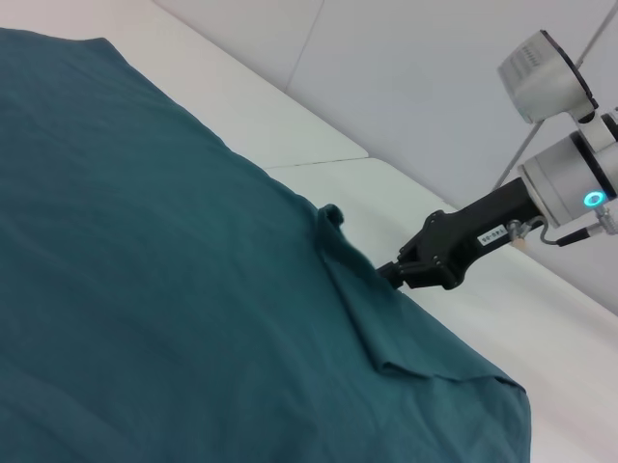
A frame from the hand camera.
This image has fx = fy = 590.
### In this picture, how far from the camera is pixel (449, 331) in mm? Roughly is fine.
Roughly 504 mm

### Quick one: depth of pixel (587, 323) in mm? Roughly is fine.
Roughly 701 mm

### Work out which of pixel (600, 188) and pixel (255, 132) is closer to the camera.
Pixel (600, 188)

### Is pixel (350, 60) at less than 400 mm from the camera? True or false?
False

### Would you say pixel (180, 293) or pixel (159, 151) is farther from the camera?
Pixel (159, 151)

### need distance pixel (449, 331) to pixel (350, 60)
Give it in mm. Roughly is fine.
Roughly 541 mm

